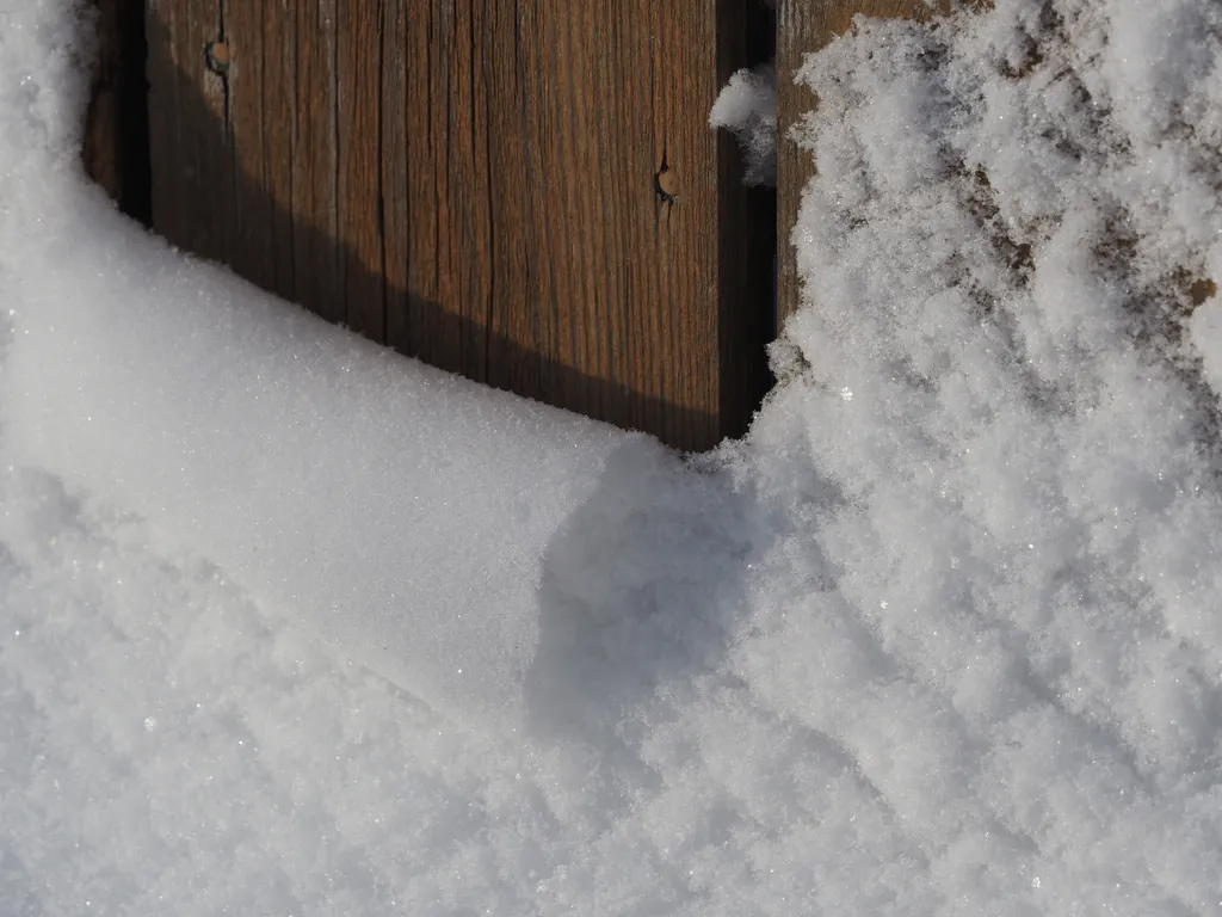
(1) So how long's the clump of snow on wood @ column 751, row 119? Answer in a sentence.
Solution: My estimate is 2.8 cm.
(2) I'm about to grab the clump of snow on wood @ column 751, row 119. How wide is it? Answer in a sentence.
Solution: I'd estimate 1.6 cm.
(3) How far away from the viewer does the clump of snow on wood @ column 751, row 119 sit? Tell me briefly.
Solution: About 42.2 cm.
